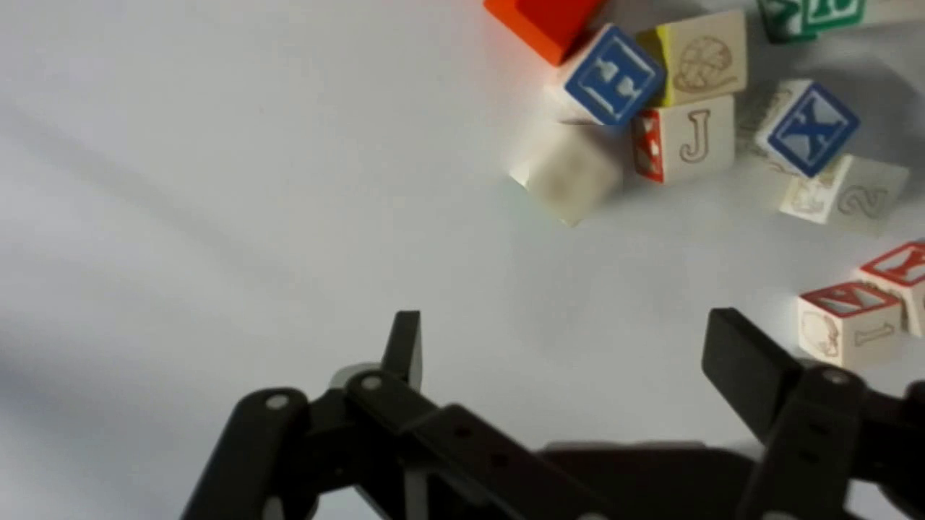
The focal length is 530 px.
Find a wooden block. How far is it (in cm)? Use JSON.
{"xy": [682, 134], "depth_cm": 21.0}
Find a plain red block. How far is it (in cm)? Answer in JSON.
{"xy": [547, 22], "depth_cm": 18.9}
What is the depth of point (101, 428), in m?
0.264
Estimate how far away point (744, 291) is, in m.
0.272
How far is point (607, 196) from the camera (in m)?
0.248
